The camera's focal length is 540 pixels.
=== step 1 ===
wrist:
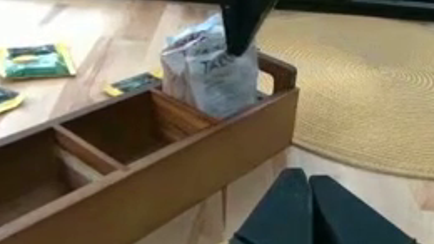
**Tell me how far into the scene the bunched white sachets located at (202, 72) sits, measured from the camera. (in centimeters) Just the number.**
36.7

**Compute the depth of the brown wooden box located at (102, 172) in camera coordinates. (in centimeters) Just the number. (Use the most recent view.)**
31.3

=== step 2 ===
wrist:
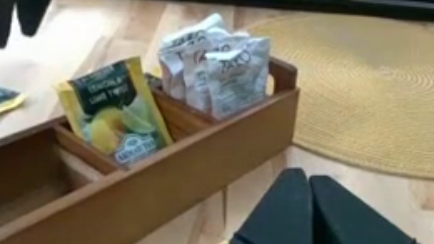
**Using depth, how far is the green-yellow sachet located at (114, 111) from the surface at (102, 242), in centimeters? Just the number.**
9.3

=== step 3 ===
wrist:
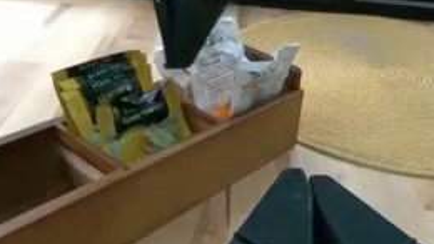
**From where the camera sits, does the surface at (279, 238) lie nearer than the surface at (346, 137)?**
yes

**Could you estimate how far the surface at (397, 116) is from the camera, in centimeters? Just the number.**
44.9

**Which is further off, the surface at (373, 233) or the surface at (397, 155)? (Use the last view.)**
surface at (397, 155)

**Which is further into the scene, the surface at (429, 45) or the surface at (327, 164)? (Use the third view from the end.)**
surface at (429, 45)

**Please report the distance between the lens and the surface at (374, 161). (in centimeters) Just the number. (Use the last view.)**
39.0

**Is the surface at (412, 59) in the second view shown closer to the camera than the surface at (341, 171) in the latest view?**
no

